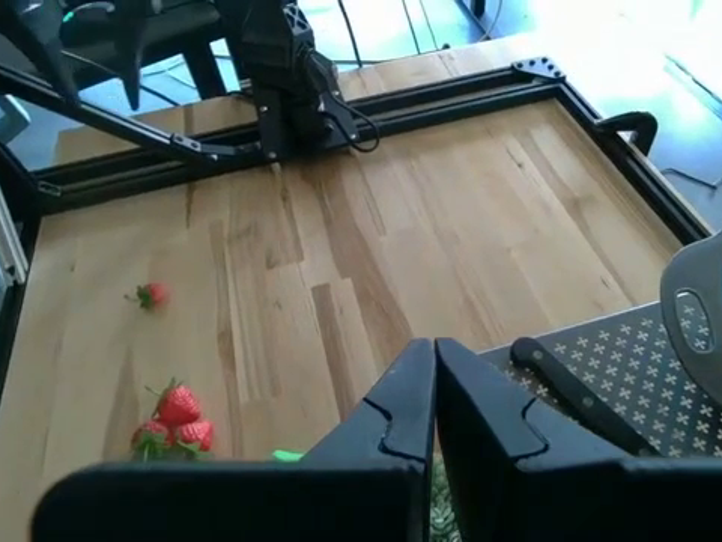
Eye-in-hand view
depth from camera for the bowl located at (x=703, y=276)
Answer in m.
about 0.25 meters
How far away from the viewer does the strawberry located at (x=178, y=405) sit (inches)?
about 17 inches
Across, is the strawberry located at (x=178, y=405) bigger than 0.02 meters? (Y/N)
Y
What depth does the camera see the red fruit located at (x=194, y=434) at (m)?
about 0.41 meters
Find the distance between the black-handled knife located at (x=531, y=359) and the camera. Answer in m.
about 0.30 meters
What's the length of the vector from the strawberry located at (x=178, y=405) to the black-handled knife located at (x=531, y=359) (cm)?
about 31 centimeters
